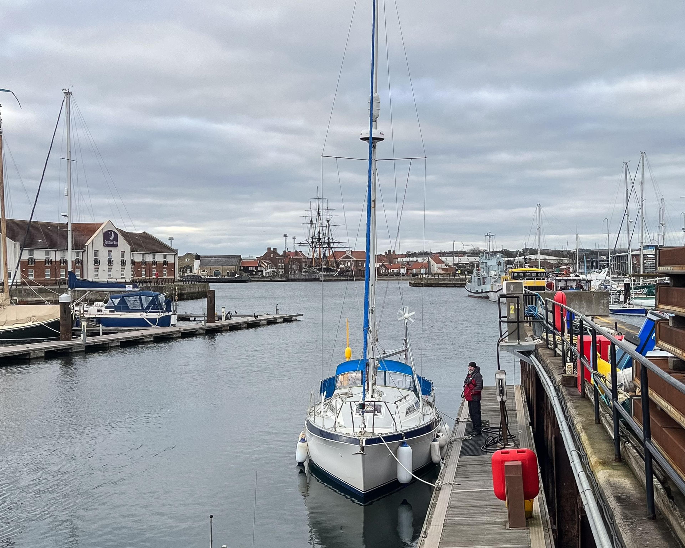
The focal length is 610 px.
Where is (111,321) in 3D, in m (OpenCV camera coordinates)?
(-18.47, 3.79, 48.56)

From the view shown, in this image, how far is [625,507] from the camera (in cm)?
446

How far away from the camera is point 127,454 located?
60.7 feet

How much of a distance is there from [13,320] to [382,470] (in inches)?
1436

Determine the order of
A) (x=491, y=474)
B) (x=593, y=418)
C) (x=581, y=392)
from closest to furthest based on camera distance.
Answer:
(x=593, y=418), (x=581, y=392), (x=491, y=474)

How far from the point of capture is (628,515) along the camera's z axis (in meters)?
4.29

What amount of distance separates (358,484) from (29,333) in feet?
116

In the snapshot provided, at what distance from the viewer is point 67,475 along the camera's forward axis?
1658 centimetres

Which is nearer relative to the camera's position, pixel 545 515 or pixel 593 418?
pixel 593 418

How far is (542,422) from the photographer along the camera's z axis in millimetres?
18688

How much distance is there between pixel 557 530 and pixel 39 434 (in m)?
17.0

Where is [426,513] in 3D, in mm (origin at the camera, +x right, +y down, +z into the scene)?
(1875, 5383, 13633)

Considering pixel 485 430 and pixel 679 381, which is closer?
pixel 679 381

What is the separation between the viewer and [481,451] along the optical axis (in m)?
14.0

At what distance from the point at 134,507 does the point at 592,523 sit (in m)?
12.7

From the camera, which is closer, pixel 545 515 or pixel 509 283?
pixel 545 515

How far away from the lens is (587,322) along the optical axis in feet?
24.8

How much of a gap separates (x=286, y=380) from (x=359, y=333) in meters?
21.1

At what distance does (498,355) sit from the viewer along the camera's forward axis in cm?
1577

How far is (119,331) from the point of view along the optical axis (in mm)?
47875

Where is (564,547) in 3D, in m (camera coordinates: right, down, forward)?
(4.07, 5.01, 11.15)

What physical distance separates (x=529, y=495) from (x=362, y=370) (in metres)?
8.21

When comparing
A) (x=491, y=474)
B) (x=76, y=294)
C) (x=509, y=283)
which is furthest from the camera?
(x=76, y=294)
